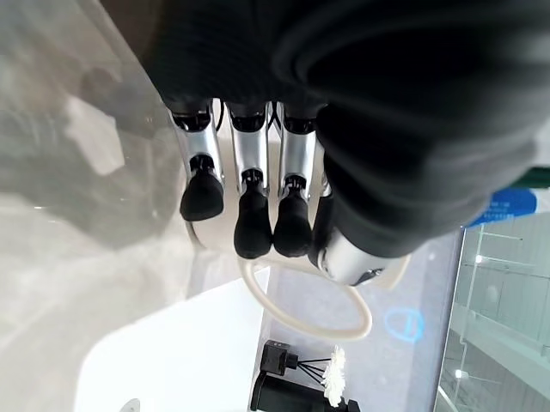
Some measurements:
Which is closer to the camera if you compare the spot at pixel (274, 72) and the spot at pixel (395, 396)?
the spot at pixel (274, 72)
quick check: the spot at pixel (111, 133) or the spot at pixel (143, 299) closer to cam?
the spot at pixel (111, 133)
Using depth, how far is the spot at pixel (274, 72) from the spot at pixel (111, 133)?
78 mm
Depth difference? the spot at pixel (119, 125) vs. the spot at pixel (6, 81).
39 mm
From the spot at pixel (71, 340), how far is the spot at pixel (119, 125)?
87 mm
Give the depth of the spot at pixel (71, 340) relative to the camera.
105 mm
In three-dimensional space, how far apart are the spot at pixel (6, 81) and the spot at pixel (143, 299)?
110 mm
